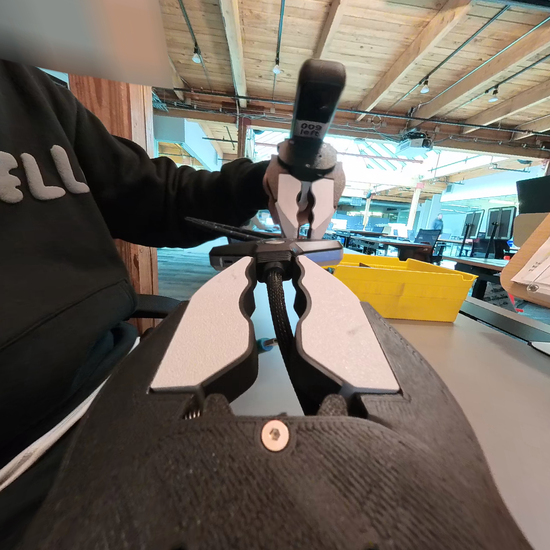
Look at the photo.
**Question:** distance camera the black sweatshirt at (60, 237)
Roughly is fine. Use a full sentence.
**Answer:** The range from the camera to the black sweatshirt at (60, 237) is 25 cm.

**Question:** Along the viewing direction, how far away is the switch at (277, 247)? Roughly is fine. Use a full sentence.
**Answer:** The camera is separated from the switch at (277, 247) by 15 cm.

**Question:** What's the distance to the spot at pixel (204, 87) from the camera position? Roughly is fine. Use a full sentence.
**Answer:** Measured from the camera, the spot at pixel (204, 87) is 462 cm away.

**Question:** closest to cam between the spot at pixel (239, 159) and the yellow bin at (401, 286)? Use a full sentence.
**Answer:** Of the spot at pixel (239, 159) and the yellow bin at (401, 286), the camera is closer to the spot at pixel (239, 159).

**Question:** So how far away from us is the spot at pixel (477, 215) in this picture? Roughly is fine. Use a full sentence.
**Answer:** The estimated depth of the spot at pixel (477, 215) from the camera is 257 cm.

